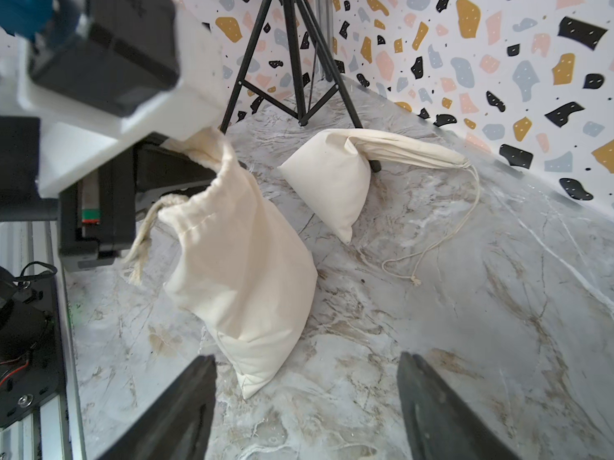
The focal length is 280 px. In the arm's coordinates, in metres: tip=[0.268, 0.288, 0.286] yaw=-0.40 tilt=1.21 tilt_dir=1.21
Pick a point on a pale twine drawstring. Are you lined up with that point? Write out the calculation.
Pale twine drawstring: at (424, 252)
Spot straight below the gripper: (335, 446)
Gap right in the picture: about 0.144 m
Gap up in the picture: about 0.213 m
Picture right, in the arm's axes = (cos(yaw), sin(yaw)) = (cos(-0.40), sin(-0.40)) = (0.921, -0.389)
Picture up, in the arm's axes = (-sin(yaw), cos(yaw)) = (0.389, 0.921)
Move = gap right * picture right + gap up * picture up = 0.144 * (0.921, -0.389) + 0.213 * (0.389, 0.921) = (0.215, 0.140) m
New position = tip + move = (0.268, 0.288) + (0.215, 0.140) = (0.483, 0.428) m
Distance to move = sqrt(0.215^2 + 0.140^2) = 0.257 m
Lined up (within 0.02 m)? 0.257 >= 0.02, so no
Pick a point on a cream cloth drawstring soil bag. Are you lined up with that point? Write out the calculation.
Cream cloth drawstring soil bag: at (242, 279)
Spot straight below the gripper: (335, 446)
Gap right in the picture: about -0.058 m
Gap up in the picture: about 0.075 m
Picture right, in the arm's axes = (cos(yaw), sin(yaw)) = (cos(-0.40), sin(-0.40)) = (0.921, -0.389)
Picture up, in the arm's axes = (-sin(yaw), cos(yaw)) = (0.389, 0.921)
Move = gap right * picture right + gap up * picture up = -0.058 * (0.921, -0.389) + 0.075 * (0.389, 0.921) = (-0.024, 0.092) m
New position = tip + move = (0.268, 0.288) + (-0.024, 0.092) = (0.244, 0.380) m
Distance to move = sqrt((-0.024)^2 + 0.092^2) = 0.095 m
Lined up (within 0.02 m)? 0.095 >= 0.02, so no
